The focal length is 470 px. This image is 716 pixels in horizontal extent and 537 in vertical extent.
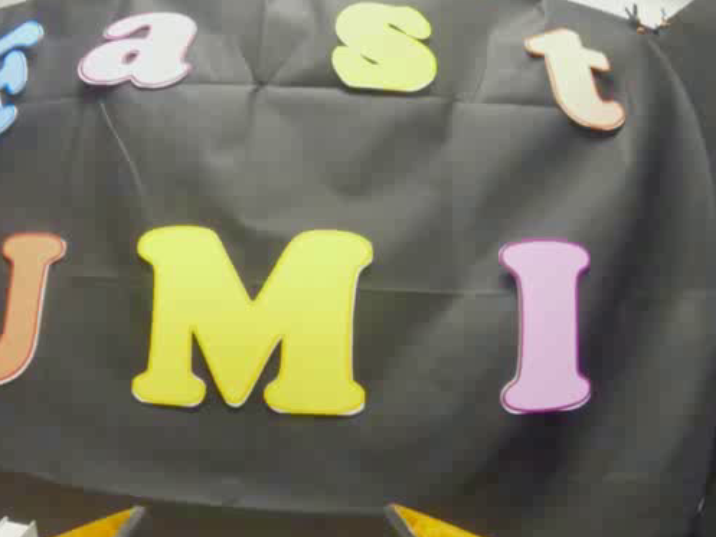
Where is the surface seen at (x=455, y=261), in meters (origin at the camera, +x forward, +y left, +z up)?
(0.753, -0.157, 0.017)

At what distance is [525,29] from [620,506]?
1.107 meters

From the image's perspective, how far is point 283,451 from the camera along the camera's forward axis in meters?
0.649

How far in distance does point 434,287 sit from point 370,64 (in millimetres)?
479

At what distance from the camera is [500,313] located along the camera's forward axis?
73.4 cm

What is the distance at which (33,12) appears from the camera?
30.67 inches

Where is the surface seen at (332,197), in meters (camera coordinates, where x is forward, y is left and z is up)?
(0.755, 0.038, 0.129)

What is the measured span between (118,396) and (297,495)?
1.078ft

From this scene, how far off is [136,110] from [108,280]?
0.354m

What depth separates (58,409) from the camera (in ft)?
2.006

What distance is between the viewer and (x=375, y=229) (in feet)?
2.449

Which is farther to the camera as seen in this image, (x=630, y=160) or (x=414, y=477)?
(x=630, y=160)

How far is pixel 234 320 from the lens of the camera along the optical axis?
684 mm

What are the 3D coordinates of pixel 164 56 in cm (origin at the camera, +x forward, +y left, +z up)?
(78.6, 33.8, 48.2)

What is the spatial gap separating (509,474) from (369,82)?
0.790 m

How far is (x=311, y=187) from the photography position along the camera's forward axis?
29.73 inches

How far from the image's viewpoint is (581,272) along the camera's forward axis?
77.0 cm

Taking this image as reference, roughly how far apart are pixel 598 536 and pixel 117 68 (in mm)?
1355

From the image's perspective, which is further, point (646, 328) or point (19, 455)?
point (646, 328)

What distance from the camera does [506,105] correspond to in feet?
2.755
